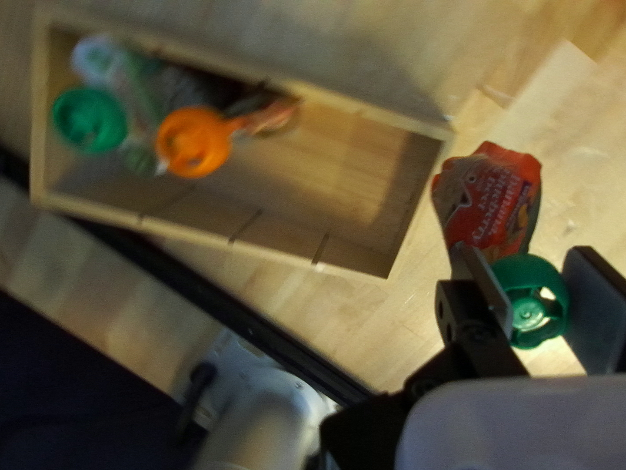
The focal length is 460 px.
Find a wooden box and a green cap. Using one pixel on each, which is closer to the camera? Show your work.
Wooden box: at (308, 201), depth: about 38.6 cm
Green cap: at (88, 113), depth: about 21.6 cm
Depths: 21.6 < 38.6
Answer: green cap
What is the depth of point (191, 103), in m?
0.293
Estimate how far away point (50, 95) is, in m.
0.275
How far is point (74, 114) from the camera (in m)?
0.217
